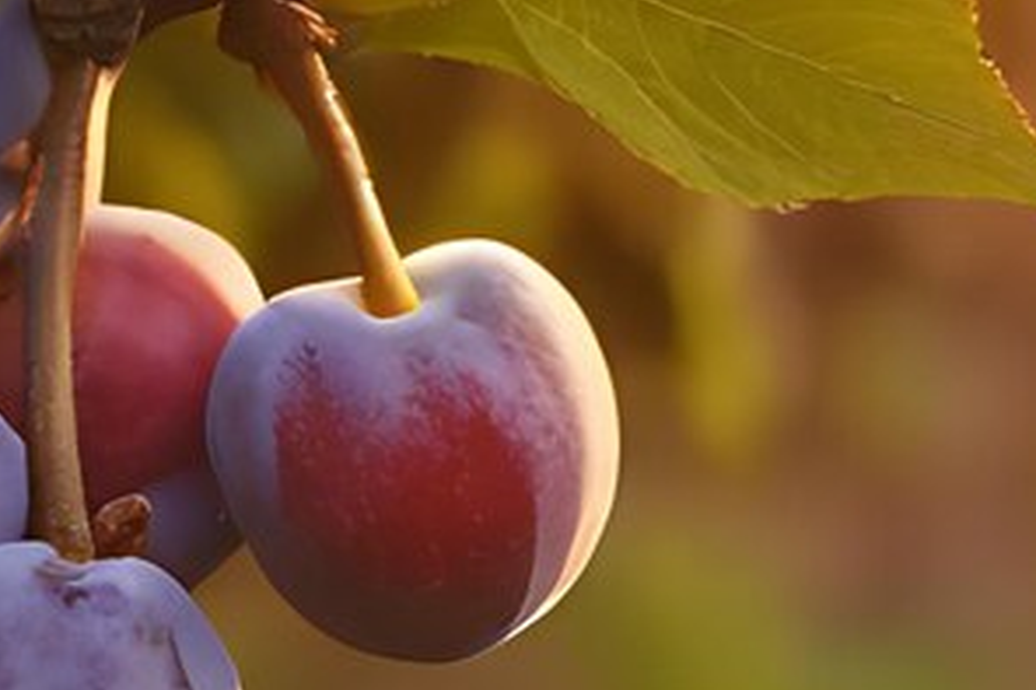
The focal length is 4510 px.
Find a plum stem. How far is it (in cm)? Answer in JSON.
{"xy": [57, 306], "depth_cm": 45.1}
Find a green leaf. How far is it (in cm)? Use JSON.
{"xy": [729, 22], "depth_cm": 48.6}
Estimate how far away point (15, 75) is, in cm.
56.9
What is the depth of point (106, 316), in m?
0.483
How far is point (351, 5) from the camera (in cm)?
49.9
